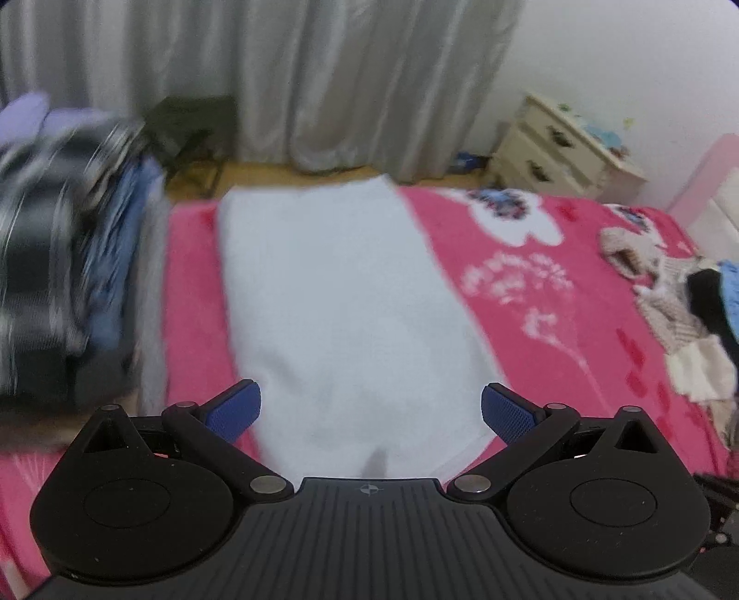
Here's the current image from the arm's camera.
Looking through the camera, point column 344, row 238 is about 0.341 metres away.
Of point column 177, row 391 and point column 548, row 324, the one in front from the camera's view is point column 177, row 391.
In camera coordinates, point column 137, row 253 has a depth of 0.215 metres.
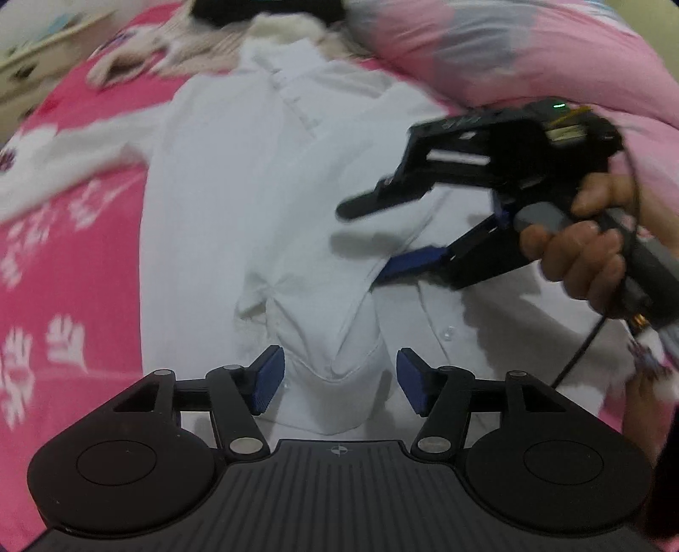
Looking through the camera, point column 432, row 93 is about 0.486 metres away.
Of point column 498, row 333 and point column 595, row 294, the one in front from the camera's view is point column 595, row 294.
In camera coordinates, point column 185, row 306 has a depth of 0.186 metres.
